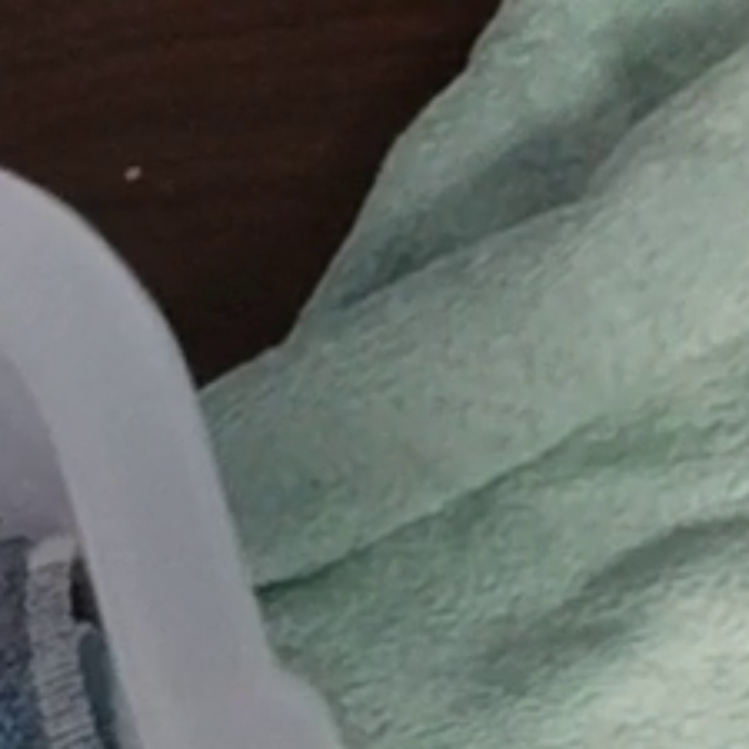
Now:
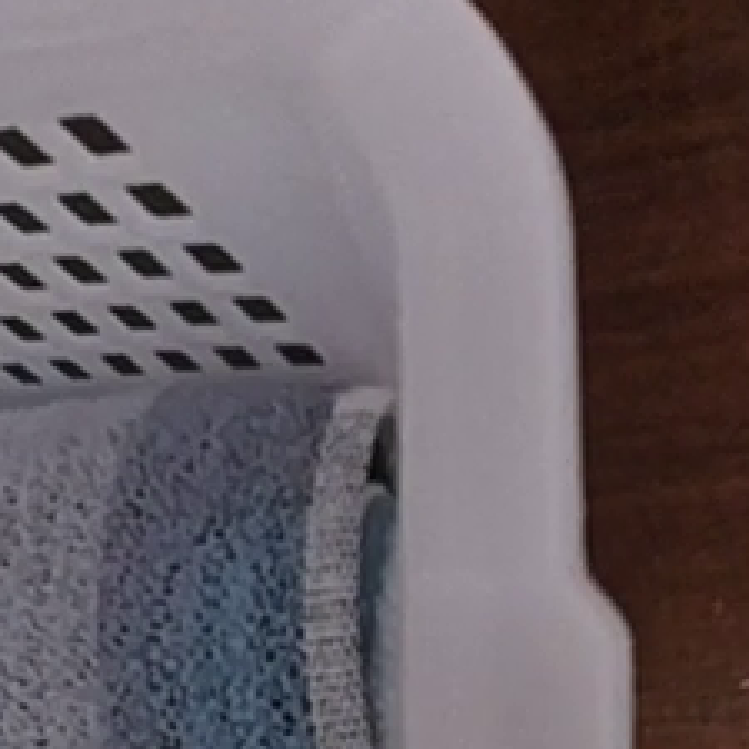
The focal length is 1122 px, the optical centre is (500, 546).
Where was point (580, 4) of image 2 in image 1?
out of view
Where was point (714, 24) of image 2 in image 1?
out of view
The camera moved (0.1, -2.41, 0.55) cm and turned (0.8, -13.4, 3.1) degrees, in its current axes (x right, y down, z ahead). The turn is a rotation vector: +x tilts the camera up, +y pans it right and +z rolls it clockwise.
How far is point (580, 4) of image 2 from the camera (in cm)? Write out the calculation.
In image 1: out of view, so can't triangulate
Depth ~ 20.4 cm
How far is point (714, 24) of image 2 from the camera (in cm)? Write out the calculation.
In image 1: out of view, so can't triangulate
Depth ~ 19.8 cm
